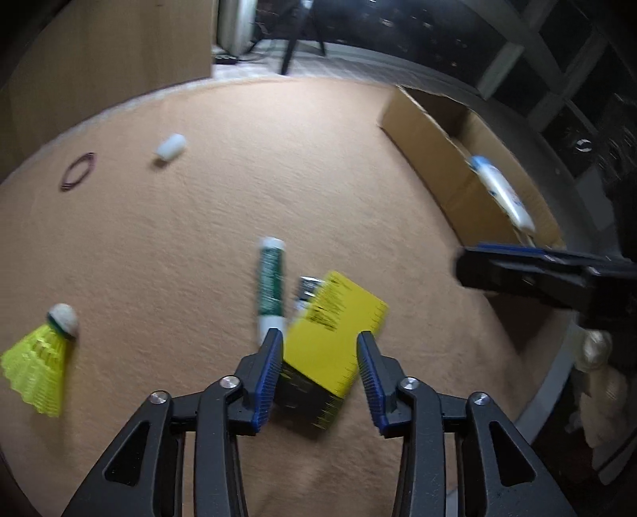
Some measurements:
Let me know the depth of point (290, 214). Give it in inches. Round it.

8

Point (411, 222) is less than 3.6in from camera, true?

no

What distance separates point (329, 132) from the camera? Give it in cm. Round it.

25

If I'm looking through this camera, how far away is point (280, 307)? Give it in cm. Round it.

15

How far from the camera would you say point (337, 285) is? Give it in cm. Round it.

16

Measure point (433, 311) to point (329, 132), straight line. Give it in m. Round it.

0.21

